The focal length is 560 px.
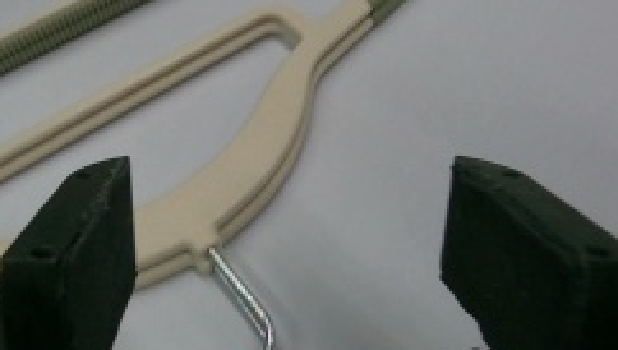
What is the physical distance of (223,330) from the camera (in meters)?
0.144

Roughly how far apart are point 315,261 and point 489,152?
6.5 cm

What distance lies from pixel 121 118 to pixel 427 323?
0.118 m

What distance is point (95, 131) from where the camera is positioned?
0.601ft

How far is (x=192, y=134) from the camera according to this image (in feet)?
0.597

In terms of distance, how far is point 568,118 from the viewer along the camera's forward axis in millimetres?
183

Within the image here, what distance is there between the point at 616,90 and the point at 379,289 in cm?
10.5

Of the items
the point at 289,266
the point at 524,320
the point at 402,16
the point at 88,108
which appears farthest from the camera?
the point at 402,16

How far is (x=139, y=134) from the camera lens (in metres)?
0.182

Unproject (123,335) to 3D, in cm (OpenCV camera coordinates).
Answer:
(-4.9, 4.3, 14.3)

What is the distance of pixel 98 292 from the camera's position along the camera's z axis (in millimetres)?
78

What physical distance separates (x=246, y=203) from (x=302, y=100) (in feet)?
0.137

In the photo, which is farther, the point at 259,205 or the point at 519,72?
the point at 519,72

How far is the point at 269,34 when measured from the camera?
209 millimetres

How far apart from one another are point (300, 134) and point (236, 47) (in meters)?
0.050

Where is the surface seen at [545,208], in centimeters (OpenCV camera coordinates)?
(3.3, 0.5, 8.4)

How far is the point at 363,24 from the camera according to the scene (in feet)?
0.681

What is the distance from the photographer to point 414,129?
0.182 m

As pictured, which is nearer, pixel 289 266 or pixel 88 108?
pixel 289 266

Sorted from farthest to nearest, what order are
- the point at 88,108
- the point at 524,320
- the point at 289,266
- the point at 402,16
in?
the point at 402,16 → the point at 88,108 → the point at 289,266 → the point at 524,320

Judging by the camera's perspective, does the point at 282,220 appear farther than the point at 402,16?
No

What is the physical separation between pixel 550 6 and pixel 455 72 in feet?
0.165

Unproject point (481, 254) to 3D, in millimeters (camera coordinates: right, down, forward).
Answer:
(27, 13, 93)
